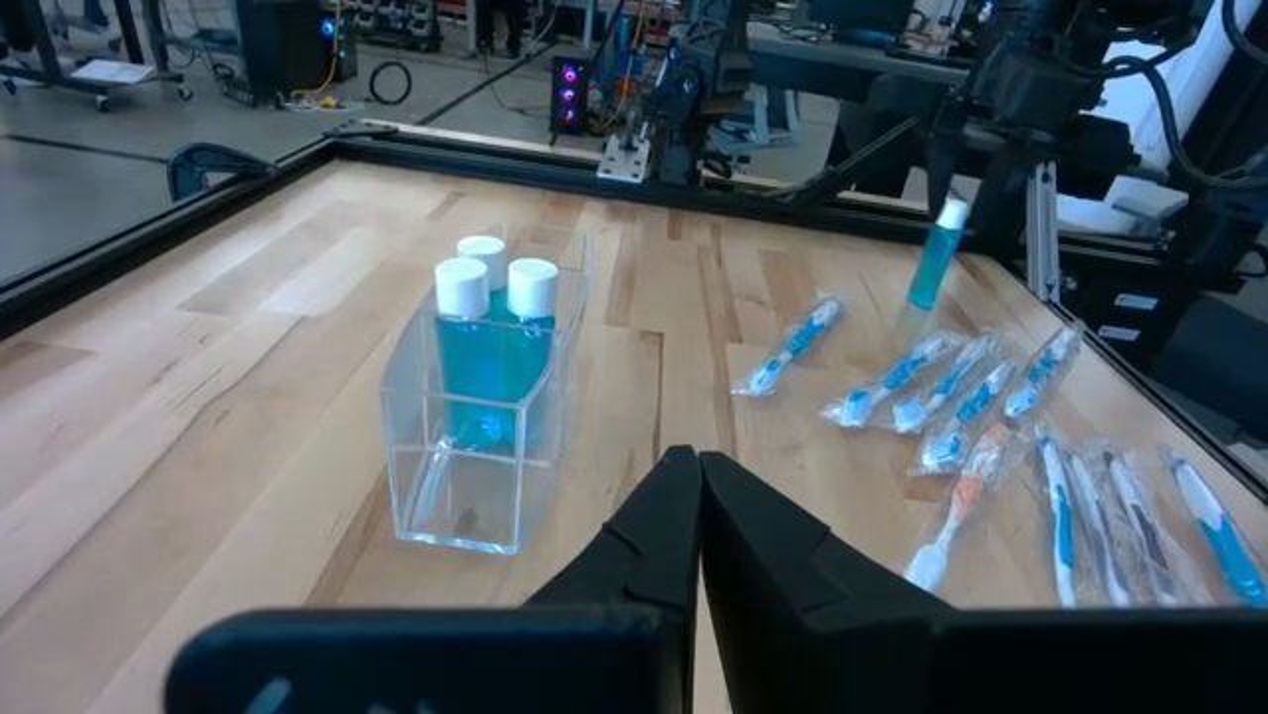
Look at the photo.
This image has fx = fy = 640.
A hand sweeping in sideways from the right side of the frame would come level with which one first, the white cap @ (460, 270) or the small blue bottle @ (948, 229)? The small blue bottle.
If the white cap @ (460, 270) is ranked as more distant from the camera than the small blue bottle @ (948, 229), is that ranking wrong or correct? Wrong.
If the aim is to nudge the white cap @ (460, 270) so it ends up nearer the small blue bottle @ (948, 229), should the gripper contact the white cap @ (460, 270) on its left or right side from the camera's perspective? Left.
